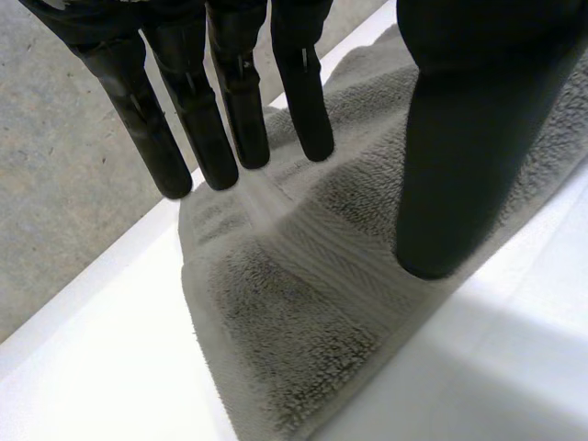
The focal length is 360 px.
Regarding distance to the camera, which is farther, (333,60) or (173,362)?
(333,60)

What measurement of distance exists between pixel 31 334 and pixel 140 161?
0.28 m

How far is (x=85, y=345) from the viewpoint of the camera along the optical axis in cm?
34.3

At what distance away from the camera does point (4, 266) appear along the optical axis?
1.633 feet

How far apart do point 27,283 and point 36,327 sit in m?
0.08

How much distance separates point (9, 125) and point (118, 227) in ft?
0.63

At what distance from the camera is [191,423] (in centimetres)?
21.4

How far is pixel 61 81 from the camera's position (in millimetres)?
491

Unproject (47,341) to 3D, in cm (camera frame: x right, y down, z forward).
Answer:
(-28.0, 13.3, 40.4)

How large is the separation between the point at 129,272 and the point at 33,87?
28.9 centimetres

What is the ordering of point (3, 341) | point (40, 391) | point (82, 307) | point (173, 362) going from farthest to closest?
1. point (3, 341)
2. point (82, 307)
3. point (40, 391)
4. point (173, 362)

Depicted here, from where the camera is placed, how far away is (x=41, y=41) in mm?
474

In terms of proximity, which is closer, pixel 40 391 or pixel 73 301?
pixel 40 391

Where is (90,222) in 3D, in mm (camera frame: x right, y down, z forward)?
(-309, -1, 541)

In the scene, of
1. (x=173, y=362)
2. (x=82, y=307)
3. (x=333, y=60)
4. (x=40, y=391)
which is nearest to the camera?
(x=173, y=362)

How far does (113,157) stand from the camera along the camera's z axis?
54.1 centimetres

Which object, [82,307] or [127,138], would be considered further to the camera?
[127,138]

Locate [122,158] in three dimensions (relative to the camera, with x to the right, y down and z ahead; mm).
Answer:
(-263, -99, 547)

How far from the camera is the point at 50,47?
479 mm

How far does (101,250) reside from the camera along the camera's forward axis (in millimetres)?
553

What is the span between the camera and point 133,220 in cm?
56.9

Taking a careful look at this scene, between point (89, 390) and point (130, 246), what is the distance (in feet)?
0.81

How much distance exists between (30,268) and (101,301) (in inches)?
7.61
